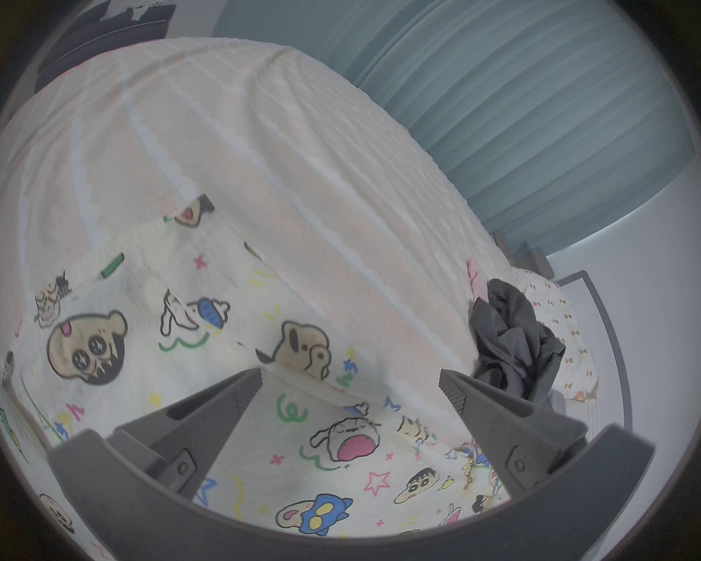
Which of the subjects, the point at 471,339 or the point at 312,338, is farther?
the point at 471,339

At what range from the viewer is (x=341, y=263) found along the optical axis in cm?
17.7

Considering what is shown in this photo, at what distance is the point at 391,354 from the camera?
0.556 feet

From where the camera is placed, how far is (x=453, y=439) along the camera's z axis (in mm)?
170

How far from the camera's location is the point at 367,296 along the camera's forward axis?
181 mm

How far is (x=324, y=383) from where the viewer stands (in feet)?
0.385

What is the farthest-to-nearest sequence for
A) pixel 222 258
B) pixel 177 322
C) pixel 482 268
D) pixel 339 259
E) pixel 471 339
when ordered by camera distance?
pixel 482 268 → pixel 471 339 → pixel 339 259 → pixel 222 258 → pixel 177 322

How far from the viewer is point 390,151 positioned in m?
0.414

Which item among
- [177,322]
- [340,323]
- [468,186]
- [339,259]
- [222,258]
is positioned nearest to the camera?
[177,322]

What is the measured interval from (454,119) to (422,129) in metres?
0.195

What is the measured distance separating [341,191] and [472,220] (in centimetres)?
70.3

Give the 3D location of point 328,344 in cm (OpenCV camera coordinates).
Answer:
(-1.5, 4.7, 13.4)

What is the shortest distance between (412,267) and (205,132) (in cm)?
29.6

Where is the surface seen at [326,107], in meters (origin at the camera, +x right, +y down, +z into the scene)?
(-0.050, -0.386, 0.329)

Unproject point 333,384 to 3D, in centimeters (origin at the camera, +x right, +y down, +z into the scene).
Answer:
(-1.1, 7.2, 12.1)

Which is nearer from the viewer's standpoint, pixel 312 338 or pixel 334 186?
pixel 312 338

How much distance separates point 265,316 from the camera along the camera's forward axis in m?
0.118

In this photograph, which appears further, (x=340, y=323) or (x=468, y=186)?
(x=468, y=186)

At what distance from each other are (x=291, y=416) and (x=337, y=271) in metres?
0.119

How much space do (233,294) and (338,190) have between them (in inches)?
6.81

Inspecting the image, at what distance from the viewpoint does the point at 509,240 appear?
113.5 cm

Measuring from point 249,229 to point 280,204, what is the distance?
1.66 inches

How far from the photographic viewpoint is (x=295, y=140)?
213 millimetres
